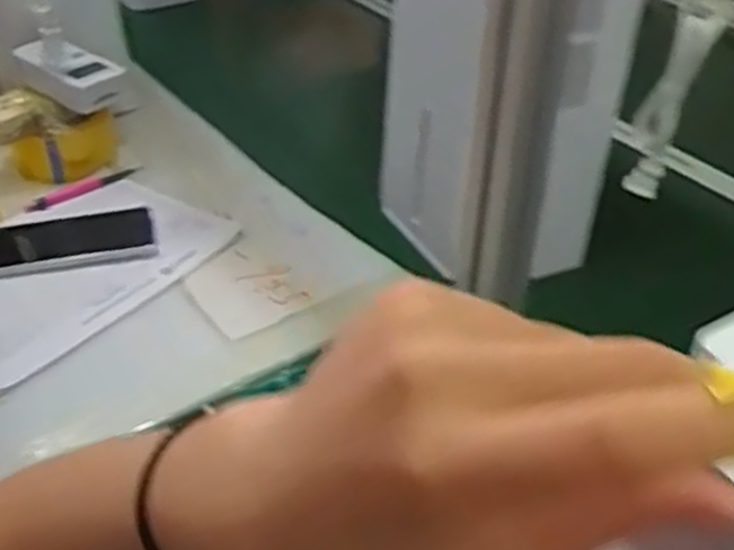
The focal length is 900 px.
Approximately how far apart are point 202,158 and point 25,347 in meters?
0.340

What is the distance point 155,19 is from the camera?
4.868 ft

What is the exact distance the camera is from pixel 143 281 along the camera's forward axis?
2.718 feet

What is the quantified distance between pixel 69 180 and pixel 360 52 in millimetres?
684

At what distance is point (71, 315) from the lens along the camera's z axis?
0.783m

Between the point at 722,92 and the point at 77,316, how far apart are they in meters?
1.664

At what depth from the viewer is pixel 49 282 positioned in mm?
819

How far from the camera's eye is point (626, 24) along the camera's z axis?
2.477ft

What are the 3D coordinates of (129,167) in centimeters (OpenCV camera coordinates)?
(-26.3, -11.9, 98.7)

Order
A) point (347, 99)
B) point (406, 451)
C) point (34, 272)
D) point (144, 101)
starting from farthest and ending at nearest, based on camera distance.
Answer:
point (347, 99)
point (144, 101)
point (34, 272)
point (406, 451)

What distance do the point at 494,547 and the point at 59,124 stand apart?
84.1 centimetres

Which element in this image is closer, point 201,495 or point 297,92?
point 201,495

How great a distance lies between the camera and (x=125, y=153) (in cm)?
103.2

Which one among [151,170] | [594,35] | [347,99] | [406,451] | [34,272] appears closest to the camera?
[406,451]

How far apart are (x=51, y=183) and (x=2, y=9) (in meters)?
0.567

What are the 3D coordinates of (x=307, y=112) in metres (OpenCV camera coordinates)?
(-0.101, -0.274, 1.507)

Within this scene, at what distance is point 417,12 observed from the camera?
813 millimetres

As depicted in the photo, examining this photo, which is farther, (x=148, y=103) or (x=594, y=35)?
(x=148, y=103)

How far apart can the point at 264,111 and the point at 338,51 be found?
0.533ft

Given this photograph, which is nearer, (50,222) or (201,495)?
(201,495)

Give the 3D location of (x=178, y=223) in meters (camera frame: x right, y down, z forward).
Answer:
(-0.190, -0.052, 0.902)

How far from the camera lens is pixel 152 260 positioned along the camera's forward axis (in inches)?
33.37

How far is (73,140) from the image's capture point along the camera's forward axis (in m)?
0.997
